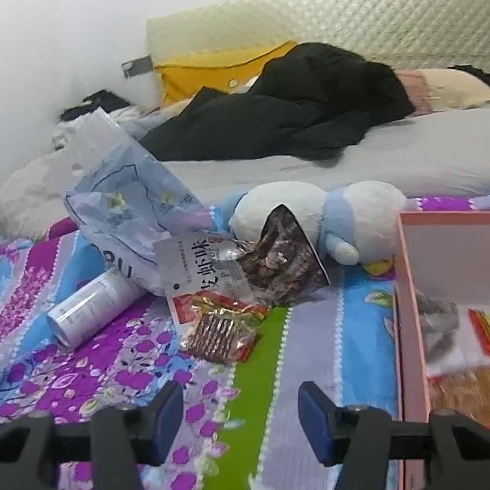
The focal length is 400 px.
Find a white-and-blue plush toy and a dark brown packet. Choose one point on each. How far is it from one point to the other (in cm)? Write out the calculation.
White-and-blue plush toy: at (332, 220), depth ≈ 45.6 cm
Dark brown packet: at (279, 262), depth ≈ 44.9 cm
Gap across the image ≈ 8.2 cm
Depth gap = 45.6 - 44.9 = 0.7 cm
Total distance = √(gap across the image² + depth gap²) = √(8.2² + 0.7²) = 8.2 cm
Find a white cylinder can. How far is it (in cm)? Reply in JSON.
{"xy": [96, 310], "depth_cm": 47.1}
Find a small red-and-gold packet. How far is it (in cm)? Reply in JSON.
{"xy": [220, 329], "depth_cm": 43.6}
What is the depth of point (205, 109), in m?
0.78
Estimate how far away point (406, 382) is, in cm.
28.0
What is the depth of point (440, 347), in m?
0.36
